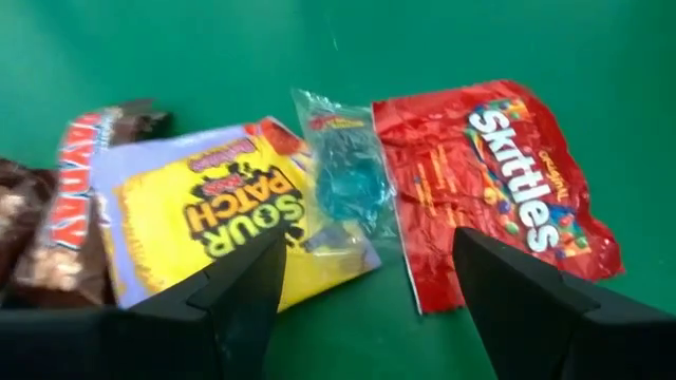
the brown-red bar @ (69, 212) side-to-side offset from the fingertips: Left 10.3 centimeters.
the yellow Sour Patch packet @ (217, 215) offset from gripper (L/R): Left 5.1 centimeters.
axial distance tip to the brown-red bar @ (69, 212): 1.1 centimeters.
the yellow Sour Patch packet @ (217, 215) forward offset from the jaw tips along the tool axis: 1.0 centimeters.
